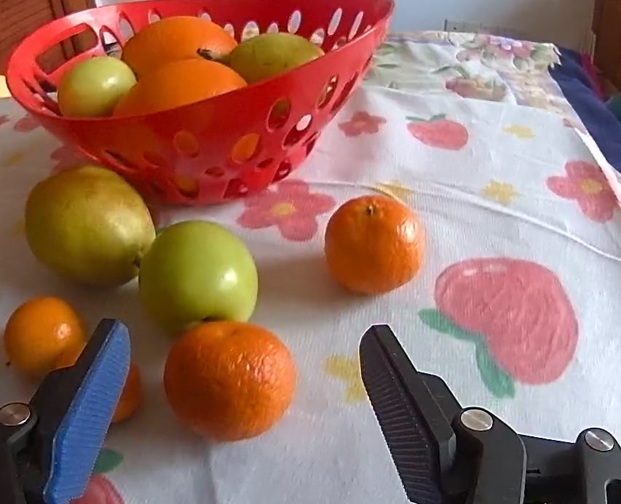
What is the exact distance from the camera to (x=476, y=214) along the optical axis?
0.816 ft

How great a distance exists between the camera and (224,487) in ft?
0.472

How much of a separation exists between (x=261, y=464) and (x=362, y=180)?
0.589 feet

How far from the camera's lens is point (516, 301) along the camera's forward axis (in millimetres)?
202

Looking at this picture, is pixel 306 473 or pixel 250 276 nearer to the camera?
pixel 306 473

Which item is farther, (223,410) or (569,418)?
(569,418)

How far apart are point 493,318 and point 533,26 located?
2.101 metres

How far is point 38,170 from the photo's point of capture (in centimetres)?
29.9

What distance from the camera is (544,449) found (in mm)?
73

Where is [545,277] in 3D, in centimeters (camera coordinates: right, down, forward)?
(12.3, 1.6, 21.1)

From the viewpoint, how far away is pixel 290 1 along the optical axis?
1.032 feet

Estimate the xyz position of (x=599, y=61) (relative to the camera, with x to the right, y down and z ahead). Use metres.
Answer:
(1.366, -0.810, 1.607)

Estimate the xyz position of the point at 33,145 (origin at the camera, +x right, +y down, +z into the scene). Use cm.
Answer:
(-24.1, -9.1, 33.1)

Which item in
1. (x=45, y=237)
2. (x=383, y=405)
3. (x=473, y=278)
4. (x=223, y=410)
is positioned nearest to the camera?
(x=383, y=405)

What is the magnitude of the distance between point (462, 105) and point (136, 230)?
0.280m

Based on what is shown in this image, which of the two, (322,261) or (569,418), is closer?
(569,418)

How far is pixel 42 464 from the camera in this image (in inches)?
2.38

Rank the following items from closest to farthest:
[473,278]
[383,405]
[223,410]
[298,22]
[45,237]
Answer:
[383,405]
[223,410]
[45,237]
[473,278]
[298,22]

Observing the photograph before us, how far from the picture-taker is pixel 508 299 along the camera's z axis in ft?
0.666

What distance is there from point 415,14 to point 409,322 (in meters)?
2.007

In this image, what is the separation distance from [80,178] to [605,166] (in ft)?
1.115

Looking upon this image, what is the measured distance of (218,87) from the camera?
22.1 centimetres

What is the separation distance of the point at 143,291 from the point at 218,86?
4.60 inches
